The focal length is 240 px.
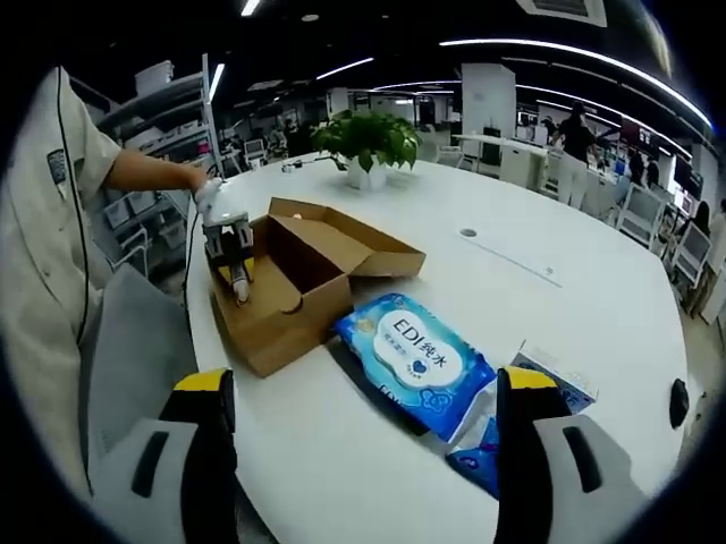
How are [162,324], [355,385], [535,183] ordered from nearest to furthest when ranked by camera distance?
[355,385], [162,324], [535,183]

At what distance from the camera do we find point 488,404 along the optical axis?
7.04 inches

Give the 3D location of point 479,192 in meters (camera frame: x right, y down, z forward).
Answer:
(0.413, -0.273, 0.761)

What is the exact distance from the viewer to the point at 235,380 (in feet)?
0.86

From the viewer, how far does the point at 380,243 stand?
0.45m

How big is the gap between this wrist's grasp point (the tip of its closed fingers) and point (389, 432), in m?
0.14

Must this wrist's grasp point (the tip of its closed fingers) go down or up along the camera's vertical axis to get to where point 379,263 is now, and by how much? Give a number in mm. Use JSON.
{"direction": "up", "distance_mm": 61}

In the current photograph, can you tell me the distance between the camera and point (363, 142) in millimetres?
681

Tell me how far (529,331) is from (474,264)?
17.6cm

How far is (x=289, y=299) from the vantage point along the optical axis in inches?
15.07

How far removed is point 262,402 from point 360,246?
321mm

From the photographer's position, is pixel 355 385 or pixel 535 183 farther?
pixel 535 183

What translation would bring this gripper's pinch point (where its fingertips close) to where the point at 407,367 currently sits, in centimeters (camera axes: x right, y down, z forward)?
(3.3, 4.7, 10.0)

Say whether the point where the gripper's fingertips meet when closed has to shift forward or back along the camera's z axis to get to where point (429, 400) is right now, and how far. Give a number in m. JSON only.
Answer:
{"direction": "forward", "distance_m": 0.073}

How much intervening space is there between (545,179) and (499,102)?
3.03 metres

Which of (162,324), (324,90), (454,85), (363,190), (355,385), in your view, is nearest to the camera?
(355,385)

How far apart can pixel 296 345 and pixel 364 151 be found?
60.2cm

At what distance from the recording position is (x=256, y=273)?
449mm

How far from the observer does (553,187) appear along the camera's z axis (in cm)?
211.1

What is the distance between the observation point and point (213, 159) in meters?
1.80

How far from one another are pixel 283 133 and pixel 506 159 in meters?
5.29

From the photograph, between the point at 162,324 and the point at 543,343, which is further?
the point at 162,324

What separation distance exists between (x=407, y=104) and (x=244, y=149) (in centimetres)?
411.1

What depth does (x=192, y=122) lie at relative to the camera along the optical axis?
2195mm

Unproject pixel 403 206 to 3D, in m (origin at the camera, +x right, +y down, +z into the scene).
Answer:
(0.111, -0.176, 0.667)

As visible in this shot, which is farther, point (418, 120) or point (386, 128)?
point (418, 120)

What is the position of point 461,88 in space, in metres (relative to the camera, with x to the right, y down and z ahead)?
(2.306, -4.281, 4.179)
